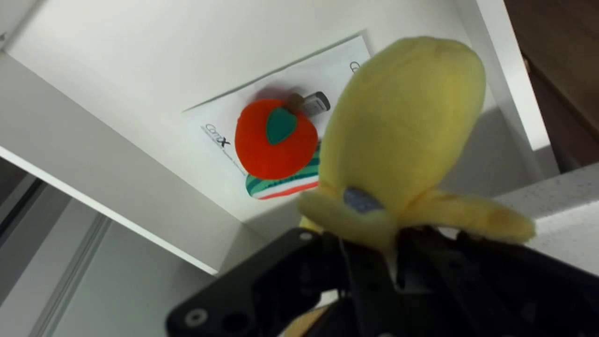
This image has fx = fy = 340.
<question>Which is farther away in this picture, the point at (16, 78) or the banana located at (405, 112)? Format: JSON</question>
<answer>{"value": "point at (16, 78)"}</answer>
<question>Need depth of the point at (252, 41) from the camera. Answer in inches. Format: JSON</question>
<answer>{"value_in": 12.8}</answer>
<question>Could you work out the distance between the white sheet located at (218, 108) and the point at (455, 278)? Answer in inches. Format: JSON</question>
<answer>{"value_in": 12.9}</answer>
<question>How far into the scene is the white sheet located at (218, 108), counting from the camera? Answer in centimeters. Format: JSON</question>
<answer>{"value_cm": 37.8}</answer>
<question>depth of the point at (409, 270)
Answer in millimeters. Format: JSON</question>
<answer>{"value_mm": 125}</answer>
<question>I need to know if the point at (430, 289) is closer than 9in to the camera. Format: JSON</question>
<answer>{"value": true}</answer>
